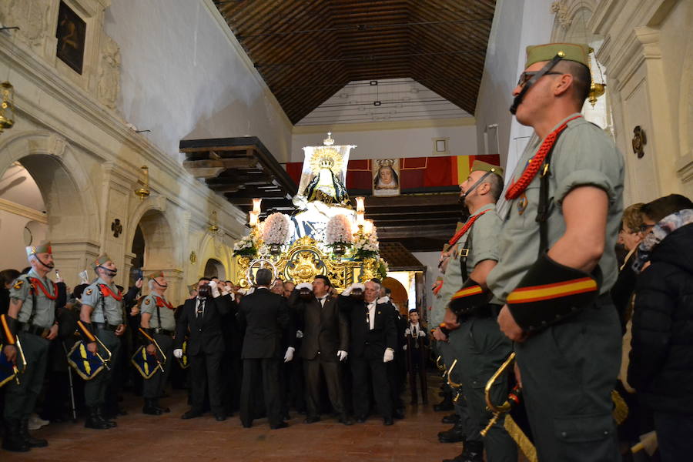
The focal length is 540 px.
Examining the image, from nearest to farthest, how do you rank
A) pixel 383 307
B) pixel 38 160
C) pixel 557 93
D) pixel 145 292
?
pixel 557 93 < pixel 383 307 < pixel 38 160 < pixel 145 292

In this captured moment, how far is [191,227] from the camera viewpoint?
41.4 feet

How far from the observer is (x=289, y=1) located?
14.9 m

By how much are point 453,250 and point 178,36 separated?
11234 mm

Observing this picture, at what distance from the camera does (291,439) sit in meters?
4.78

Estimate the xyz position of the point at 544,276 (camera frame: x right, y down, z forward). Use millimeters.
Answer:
(485, 112, 1319)

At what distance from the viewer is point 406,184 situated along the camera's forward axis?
52.1 feet

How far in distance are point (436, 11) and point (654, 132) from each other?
505 inches

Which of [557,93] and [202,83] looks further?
[202,83]

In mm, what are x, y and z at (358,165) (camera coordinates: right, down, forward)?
(360, -1964, 16281)

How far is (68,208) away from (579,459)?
29.1 feet

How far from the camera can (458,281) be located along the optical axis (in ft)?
9.18

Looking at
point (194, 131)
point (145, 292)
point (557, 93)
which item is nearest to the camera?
point (557, 93)

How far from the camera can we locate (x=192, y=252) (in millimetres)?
12609

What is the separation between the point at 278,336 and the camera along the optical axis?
5.64 metres

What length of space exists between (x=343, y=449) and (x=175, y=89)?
385 inches

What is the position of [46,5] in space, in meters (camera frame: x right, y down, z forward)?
(-4.31, -3.23, 7.74)

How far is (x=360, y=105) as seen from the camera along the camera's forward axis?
22.6 metres

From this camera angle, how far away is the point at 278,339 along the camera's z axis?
18.4ft

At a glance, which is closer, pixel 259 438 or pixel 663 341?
pixel 663 341

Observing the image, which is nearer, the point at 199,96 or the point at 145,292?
the point at 145,292

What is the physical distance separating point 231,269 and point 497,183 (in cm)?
1304

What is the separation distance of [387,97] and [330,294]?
17.5 meters
